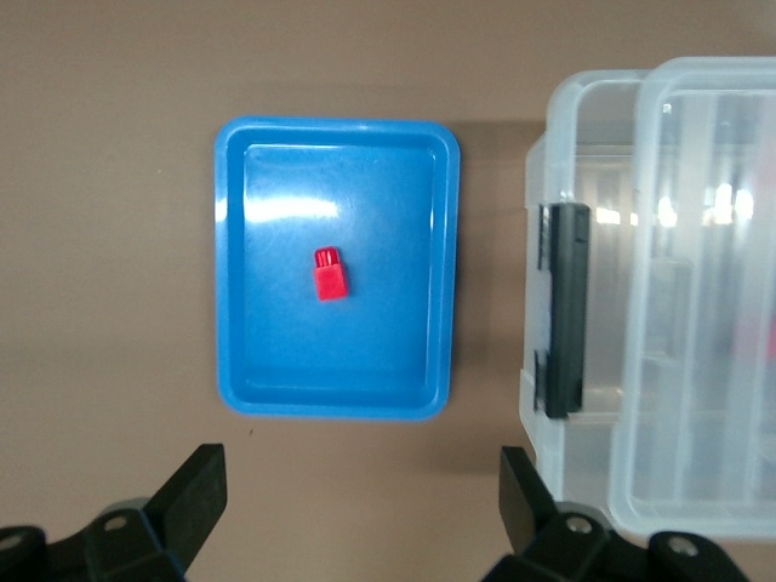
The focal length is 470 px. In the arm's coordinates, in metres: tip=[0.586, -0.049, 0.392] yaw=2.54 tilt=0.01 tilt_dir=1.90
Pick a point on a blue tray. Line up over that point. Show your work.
Blue tray: at (365, 188)
Going straight down, the gripper lands at: (381, 318)
Offset right in the image ≈ -0.015 m
Offset up in the image ≈ 0.151 m
Image right, in the arm's axes = (cos(yaw), sin(yaw)) = (cos(2.54), sin(2.54)) = (-0.824, 0.566)
Image up, in the arm's axes = (-sin(yaw), cos(yaw)) = (-0.566, -0.824)
Move = offset right × image right + offset up × image up = -0.015 × (-0.824, 0.566) + 0.151 × (-0.566, -0.824) = (-0.073, -0.133) m
Goal = tip + move = (0.586, -0.049) + (-0.073, -0.133) = (0.513, -0.182) m
Distance to move = √((-0.073)² + (-0.133)²) = 0.152 m
Already lined up (within 0.02 m)? 0.152 ≥ 0.02, so no
